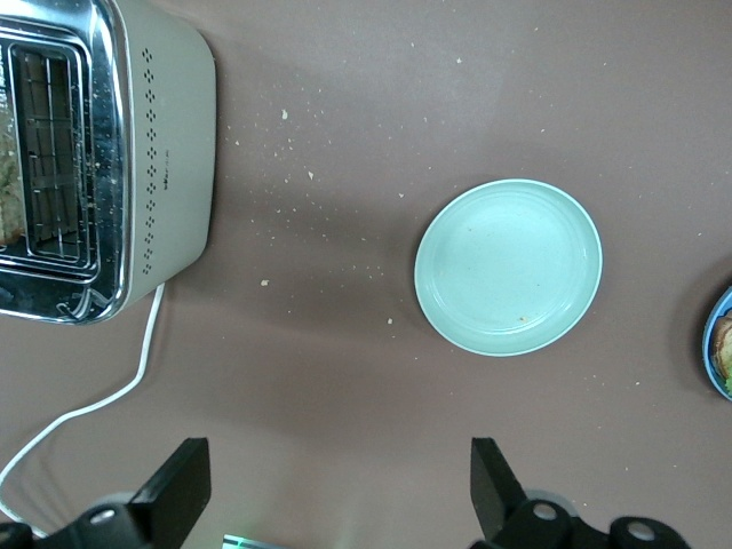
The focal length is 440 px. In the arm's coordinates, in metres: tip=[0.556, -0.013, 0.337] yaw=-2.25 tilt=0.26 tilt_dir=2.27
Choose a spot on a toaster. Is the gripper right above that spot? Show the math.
Toaster: at (160, 149)
Going straight down, the gripper lands at: (375, 229)
Error right in the image ≈ -0.160 m
Error up in the image ≈ 0.097 m
Image right, in the arm's axes = (cos(yaw), sin(yaw)) = (cos(-2.25), sin(-2.25)) = (-0.628, -0.778)
Image up, in the arm's axes = (-sin(yaw), cos(yaw)) = (0.778, -0.628)
Move = error right × image right + error up × image up = -0.160 × (-0.628, -0.778) + 0.097 × (0.778, -0.628) = (0.176, 0.064) m
New position = tip + move = (0.556, -0.013) + (0.176, 0.064) = (0.732, 0.051) m
Distance to move = √(0.176² + 0.064²) = 0.187 m
Lined up (within 0.02 m)? 0.187 ≥ 0.02, so no
